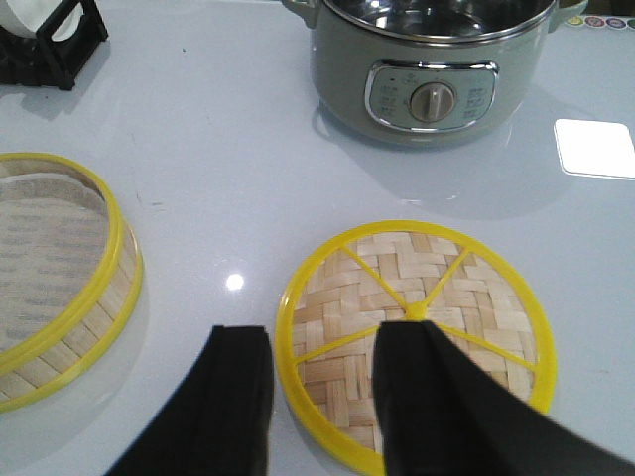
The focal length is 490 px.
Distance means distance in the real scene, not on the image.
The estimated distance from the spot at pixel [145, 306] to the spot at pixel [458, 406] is 39.1 cm.
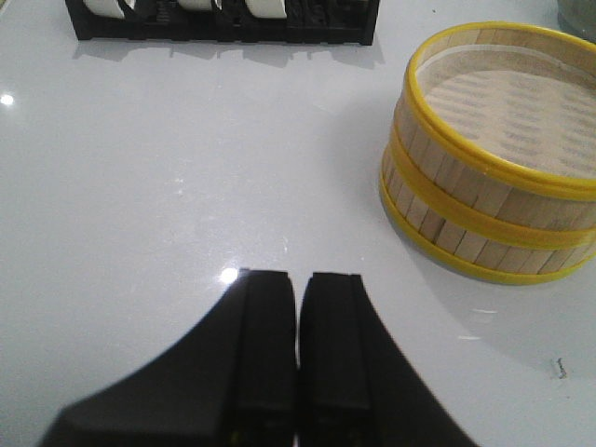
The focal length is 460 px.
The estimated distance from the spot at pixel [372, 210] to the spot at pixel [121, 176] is 25.5 cm.
